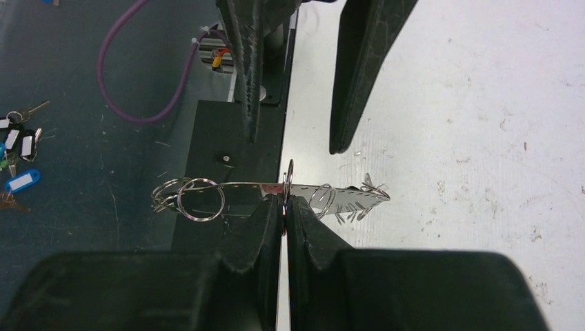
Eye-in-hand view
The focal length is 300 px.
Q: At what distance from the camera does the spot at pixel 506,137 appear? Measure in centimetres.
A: 42.8 cm
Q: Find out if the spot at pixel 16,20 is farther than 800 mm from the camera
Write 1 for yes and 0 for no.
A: 0
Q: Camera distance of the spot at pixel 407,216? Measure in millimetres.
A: 406 mm
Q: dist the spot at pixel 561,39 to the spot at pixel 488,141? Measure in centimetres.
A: 21.4 cm
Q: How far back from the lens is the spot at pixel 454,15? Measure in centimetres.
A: 47.8 cm
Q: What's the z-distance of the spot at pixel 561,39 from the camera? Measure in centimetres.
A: 46.2 cm
